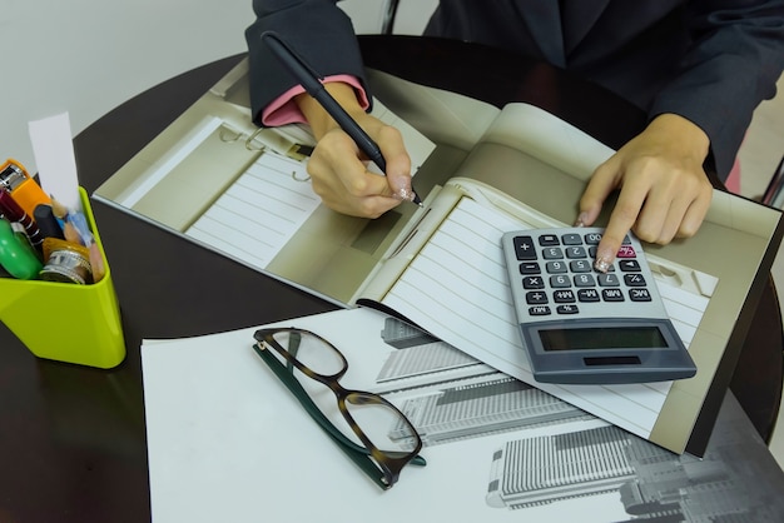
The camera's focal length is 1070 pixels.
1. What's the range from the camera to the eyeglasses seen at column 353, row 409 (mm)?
The depth is 665 millimetres.
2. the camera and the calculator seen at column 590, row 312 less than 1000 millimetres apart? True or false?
true
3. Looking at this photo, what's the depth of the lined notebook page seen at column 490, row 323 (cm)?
Around 70.1 centimetres.
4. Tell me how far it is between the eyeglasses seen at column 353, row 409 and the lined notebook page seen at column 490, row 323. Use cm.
Looks like 10.9 centimetres.
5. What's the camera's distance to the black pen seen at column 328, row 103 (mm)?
Approximately 724 millimetres.
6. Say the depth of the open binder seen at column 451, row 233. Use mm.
Maybe 741 millimetres.
